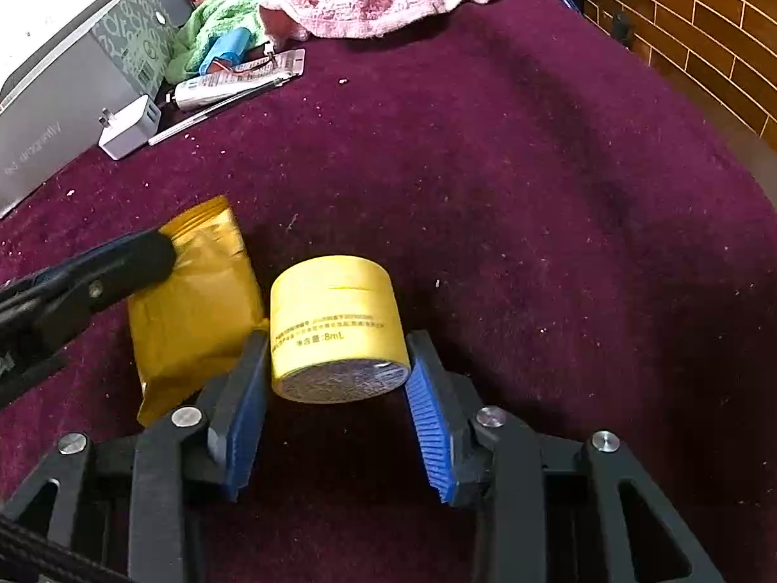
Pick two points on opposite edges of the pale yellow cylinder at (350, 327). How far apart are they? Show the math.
Real size ≈ 3.6 cm
Edges: (270, 332), (400, 325)
Size in the image = √((400 - 270)² + (332 - 325)²) = 130 px
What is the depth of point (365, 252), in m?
0.152
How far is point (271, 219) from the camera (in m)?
0.181
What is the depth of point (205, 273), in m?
0.141
